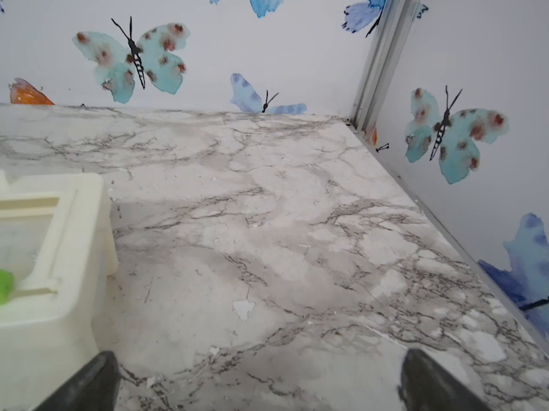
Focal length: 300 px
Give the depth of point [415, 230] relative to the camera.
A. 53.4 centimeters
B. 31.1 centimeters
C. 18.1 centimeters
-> B. 31.1 centimeters
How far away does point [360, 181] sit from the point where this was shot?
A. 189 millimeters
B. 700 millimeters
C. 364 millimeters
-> C. 364 millimeters
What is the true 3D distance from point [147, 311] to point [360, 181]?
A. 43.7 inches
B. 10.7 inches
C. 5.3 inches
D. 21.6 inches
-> B. 10.7 inches
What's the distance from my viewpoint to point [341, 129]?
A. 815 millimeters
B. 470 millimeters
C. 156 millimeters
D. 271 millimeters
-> B. 470 millimeters
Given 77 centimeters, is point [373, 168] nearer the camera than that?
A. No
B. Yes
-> B. Yes
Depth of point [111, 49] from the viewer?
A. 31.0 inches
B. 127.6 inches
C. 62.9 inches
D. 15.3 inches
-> D. 15.3 inches
